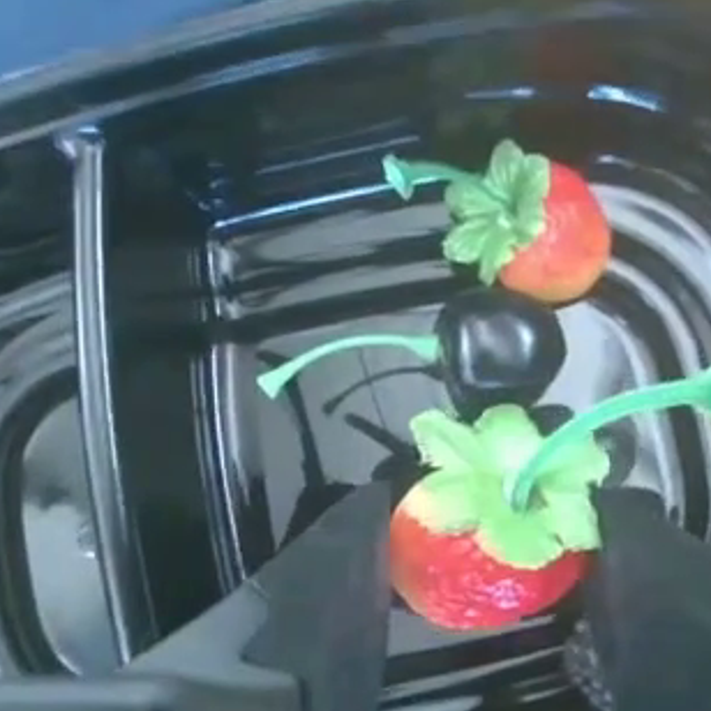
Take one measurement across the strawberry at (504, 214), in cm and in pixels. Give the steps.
Actual size ≈ 4.6 cm
Edges: (385, 164), (608, 259)
Size in the image = √((608 - 385)² + (259 - 164)²) = 242 px
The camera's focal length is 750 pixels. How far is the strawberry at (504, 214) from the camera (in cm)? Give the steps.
Distance = focal length · actual size / size in the image = 750 · 4.6 / 242 = 14.3 cm
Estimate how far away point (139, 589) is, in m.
0.126
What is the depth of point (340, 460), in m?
0.157
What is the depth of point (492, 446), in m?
0.106
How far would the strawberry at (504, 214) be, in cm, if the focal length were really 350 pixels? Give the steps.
Distance = focal length · actual size / size in the image = 350 · 4.6 / 242 = 6.7 cm
